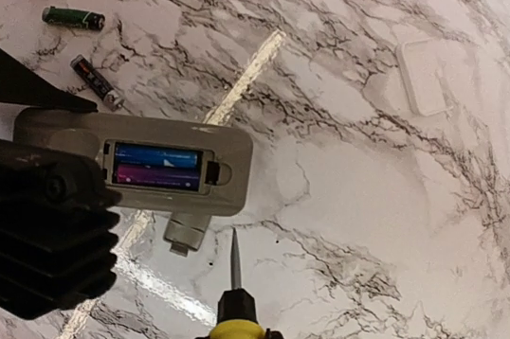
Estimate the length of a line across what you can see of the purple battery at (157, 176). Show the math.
Actual span ≈ 4.3 cm
Edge pixels: (116, 173), (199, 180)
Span in pixels = √((199 − 116)² + (180 − 173)²) = 83 px
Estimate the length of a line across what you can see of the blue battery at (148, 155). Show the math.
Actual span ≈ 4.3 cm
Edge pixels: (115, 152), (199, 160)
Span in pixels = √((199 − 115)² + (160 − 152)²) = 84 px
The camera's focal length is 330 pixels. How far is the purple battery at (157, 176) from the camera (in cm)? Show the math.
Depth = focal length × actual span / span in pixels = 330 × 4.3 / 83 = 17.1 cm
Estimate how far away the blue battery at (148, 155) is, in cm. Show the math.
Depth = focal length × actual span / span in pixels = 330 × 4.3 / 84 = 16.9 cm
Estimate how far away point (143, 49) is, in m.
0.186
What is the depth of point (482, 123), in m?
0.218
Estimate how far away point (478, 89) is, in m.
0.214
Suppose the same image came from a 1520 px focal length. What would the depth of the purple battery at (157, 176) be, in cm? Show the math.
Depth = focal length × actual span / span in pixels = 1520 × 4.3 / 83 = 78.7 cm
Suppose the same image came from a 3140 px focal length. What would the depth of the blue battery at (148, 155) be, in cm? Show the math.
Depth = focal length × actual span / span in pixels = 3140 × 4.3 / 84 = 160.7 cm
